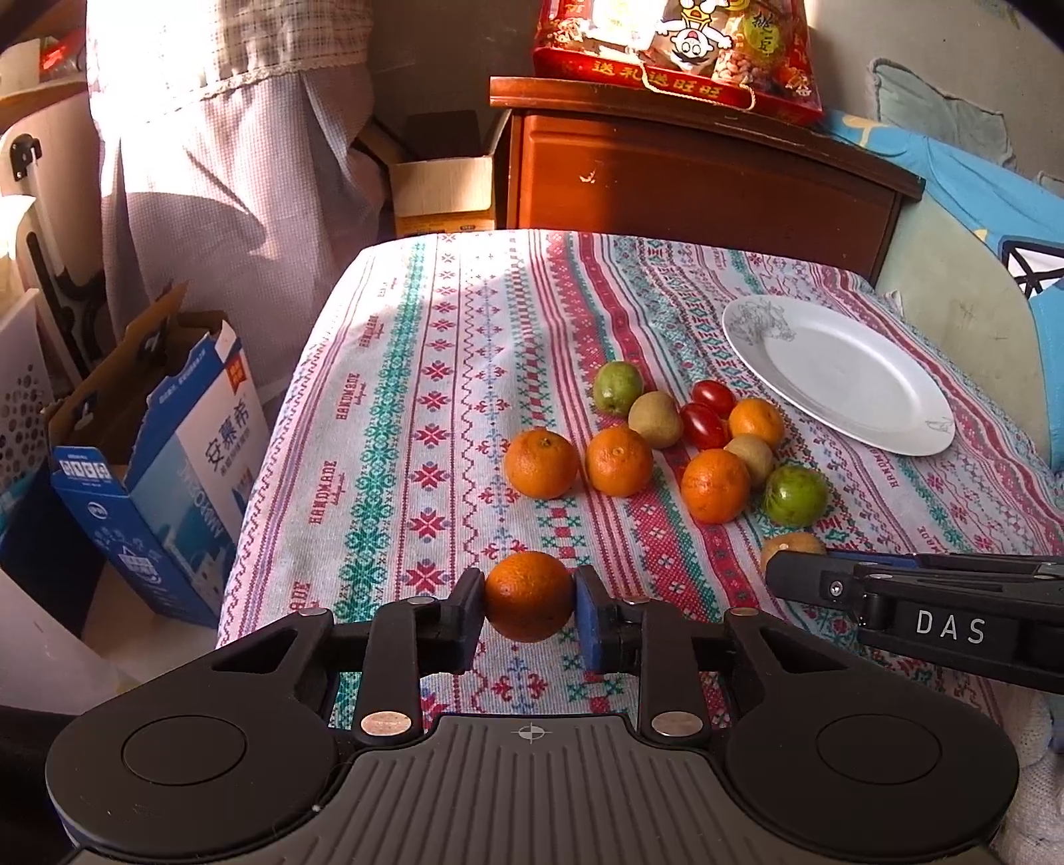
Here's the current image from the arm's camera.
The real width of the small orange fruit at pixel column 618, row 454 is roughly 0.030m.
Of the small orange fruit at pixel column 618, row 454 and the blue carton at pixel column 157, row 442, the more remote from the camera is the blue carton.
